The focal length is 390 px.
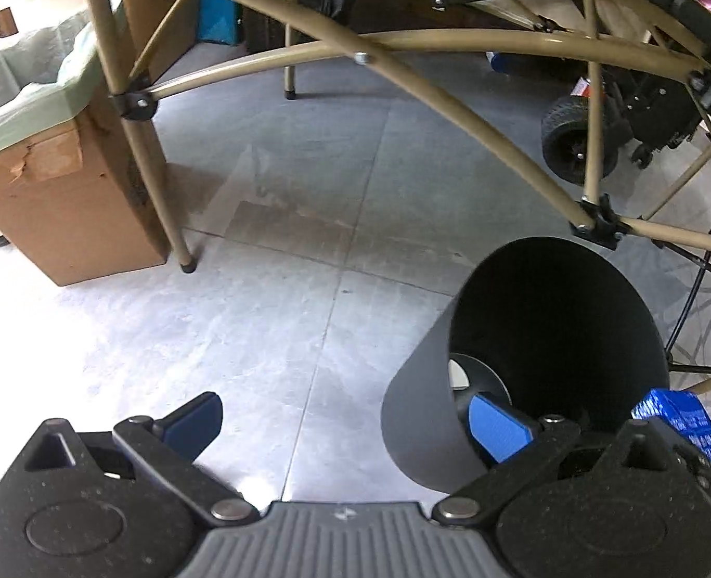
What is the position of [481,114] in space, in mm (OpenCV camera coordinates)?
(285, -394, 779)

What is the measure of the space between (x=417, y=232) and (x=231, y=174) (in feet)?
1.078

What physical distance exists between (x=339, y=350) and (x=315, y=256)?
14.7cm

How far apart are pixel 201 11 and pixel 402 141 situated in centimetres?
61.5

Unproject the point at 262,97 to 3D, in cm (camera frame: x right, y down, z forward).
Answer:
(-19.0, -39.8, 71.8)

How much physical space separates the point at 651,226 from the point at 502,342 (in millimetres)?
253

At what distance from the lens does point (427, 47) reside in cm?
18.8

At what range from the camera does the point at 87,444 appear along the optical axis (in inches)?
2.99

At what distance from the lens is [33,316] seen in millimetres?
466

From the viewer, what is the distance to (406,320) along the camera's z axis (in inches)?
21.43

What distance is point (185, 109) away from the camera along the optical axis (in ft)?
2.248

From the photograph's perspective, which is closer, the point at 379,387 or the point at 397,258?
the point at 379,387

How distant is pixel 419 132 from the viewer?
718 mm

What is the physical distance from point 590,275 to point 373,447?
1.072 ft

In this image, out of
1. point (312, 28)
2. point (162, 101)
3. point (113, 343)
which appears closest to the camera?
point (312, 28)

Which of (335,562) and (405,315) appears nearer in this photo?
(335,562)

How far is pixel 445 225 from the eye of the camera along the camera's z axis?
2.054 ft

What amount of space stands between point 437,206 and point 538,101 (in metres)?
0.527

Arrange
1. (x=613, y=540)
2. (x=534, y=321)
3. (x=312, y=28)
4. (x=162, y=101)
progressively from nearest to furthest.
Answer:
(x=613, y=540)
(x=312, y=28)
(x=534, y=321)
(x=162, y=101)

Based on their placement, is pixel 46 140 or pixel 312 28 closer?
pixel 312 28

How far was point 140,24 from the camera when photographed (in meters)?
0.566

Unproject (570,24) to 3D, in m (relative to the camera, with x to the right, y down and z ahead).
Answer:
(0.374, -0.461, 0.479)

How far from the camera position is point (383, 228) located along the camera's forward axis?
60.8 cm
